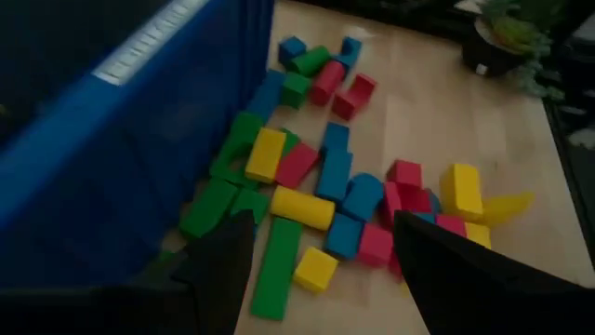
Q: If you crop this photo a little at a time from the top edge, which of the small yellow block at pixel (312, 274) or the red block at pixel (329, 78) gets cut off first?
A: the red block
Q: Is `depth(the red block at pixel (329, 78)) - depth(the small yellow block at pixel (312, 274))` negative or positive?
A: positive
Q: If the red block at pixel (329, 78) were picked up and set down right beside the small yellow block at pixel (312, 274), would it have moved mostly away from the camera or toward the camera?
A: toward the camera
